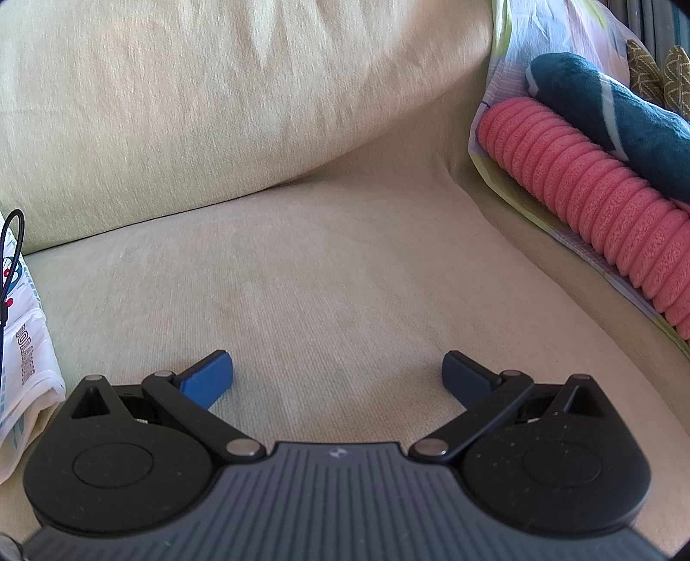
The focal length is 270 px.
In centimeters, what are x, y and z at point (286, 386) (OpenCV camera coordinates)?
(-2.7, 4.6, 11.7)

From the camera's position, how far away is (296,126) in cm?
21.7

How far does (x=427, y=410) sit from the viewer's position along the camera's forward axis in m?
0.111

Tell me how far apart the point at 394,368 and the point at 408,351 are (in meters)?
0.013

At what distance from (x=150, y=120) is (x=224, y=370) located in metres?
0.228

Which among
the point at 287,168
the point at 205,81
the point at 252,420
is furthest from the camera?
the point at 287,168

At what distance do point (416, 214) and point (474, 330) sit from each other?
0.144 meters

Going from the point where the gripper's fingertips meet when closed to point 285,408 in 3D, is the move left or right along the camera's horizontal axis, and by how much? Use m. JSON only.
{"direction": "left", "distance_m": 0.027}

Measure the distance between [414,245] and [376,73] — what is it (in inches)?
7.89

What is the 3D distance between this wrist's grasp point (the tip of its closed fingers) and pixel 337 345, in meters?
0.011

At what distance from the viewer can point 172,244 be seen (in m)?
0.184

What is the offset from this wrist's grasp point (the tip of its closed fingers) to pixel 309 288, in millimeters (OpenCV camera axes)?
(-22, -37, 32)

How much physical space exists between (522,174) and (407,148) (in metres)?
0.160

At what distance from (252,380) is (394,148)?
0.327 meters

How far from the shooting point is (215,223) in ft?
0.694

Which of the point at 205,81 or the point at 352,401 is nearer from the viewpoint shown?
the point at 352,401

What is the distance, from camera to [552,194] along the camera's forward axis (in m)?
0.226

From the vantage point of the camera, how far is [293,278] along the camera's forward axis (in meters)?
0.167

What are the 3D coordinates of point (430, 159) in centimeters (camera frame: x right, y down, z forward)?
(12.6, -18.8, 33.9)

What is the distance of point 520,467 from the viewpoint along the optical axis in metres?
0.039

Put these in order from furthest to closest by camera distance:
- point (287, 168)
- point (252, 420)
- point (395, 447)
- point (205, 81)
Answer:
point (287, 168) → point (205, 81) → point (252, 420) → point (395, 447)

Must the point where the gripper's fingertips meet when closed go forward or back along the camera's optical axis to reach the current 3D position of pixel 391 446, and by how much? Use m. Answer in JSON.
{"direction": "back", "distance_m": 0.074}

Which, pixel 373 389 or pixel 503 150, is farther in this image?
pixel 503 150

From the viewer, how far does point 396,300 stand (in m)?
0.160

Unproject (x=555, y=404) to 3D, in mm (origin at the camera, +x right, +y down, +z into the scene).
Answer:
(66, 36, 57)

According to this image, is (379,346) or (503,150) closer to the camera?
(379,346)

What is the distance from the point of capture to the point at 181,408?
6.2 centimetres
